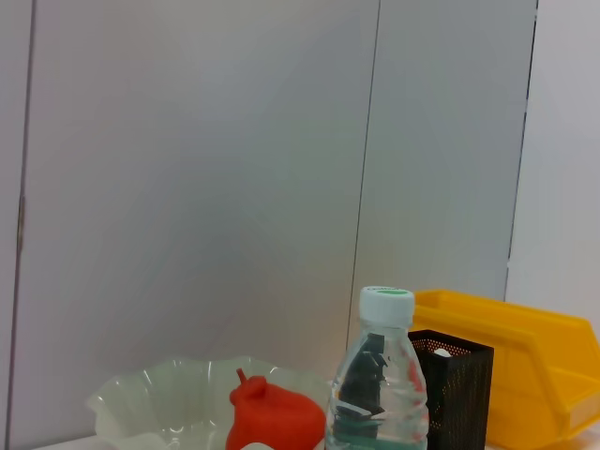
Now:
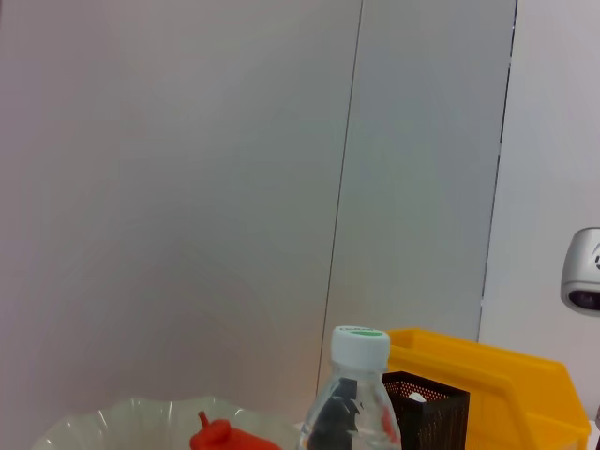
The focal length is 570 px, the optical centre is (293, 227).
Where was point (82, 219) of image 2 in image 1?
[120, 192]
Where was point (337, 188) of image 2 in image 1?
[361, 155]
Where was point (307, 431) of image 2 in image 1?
[339, 382]
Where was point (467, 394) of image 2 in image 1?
[491, 349]
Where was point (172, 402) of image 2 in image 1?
[211, 362]
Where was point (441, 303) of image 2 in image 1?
[466, 264]
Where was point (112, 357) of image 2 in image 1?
[154, 321]
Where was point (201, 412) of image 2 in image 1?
[238, 370]
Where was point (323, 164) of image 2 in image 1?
[348, 131]
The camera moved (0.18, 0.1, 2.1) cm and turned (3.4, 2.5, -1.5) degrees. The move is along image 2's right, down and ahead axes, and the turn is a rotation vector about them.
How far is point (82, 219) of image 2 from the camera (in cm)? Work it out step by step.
Match in image 1: (120, 192)
Lens distortion: small
With the camera's turn undone = (120, 192) rotated by (-3.4, -2.5, 1.5) degrees = (93, 221)
Parallax in x = 93 - 82 = 11 px
Pixels from centre = 93 - 293 = -200 px
Depth = (focal length * move right - pixels from centre * move ahead) / parallax = (570 * 0.18 - (-200) * 2.1) / 11 = (102.6 - (-420)) / 11 = 522.6 / 11 = 47.5 cm
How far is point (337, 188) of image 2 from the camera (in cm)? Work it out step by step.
Match in image 1: (361, 155)
Lens distortion: small
With the camera's turn undone = (361, 155) rotated by (-3.4, -2.5, 1.5) degrees = (337, 191)
Parallax in y = 191 - 188 = 3 px, too small to triangulate
Estimated depth ~ 69.8 cm
